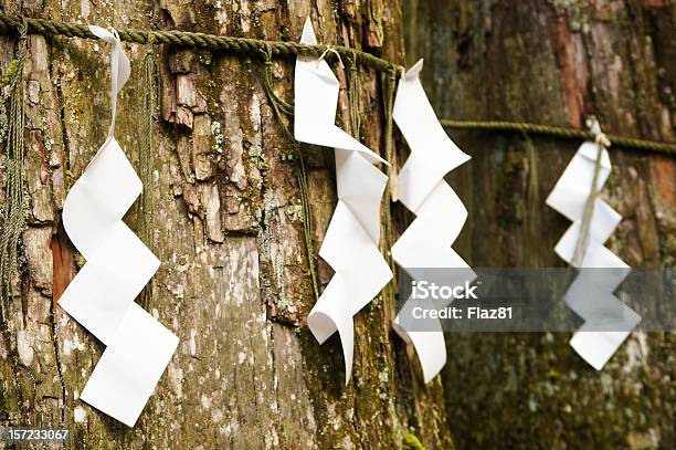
1. Give me the range from the camera to the twisted rope near (561, 133). Report lengths in m. Digits only.
1.84
2. Work out how far the thin hanging cord near (148, 158) is from the camera's viewpoint. Report lengths in m. Digits only.
1.35
3. I'd like the real length of the white zigzag paper streamer near (115, 274), please. Report lengths in m. Digits only.
0.44
4. What's the span of the thin hanging cord near (148, 158) along its longest direction? Report lengths in m. Digits only.
0.30
5. From this vantage point, how far off is the white zigzag paper streamer near (115, 274)? Report lengths in m. Digits only.
1.32
